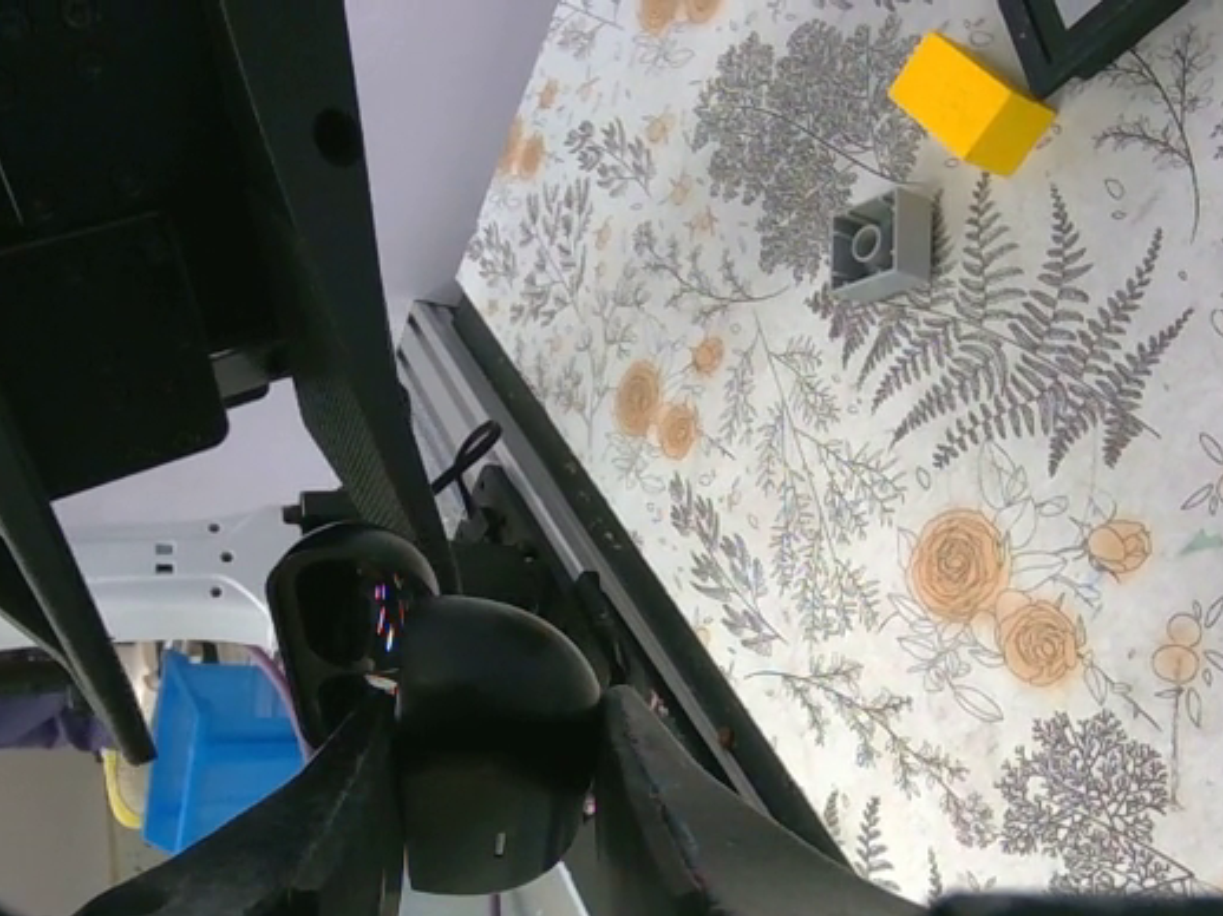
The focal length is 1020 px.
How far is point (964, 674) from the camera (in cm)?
35.4
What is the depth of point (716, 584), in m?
0.469
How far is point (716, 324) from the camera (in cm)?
48.2
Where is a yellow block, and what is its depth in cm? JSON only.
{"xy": [988, 123], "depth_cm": 33.2}
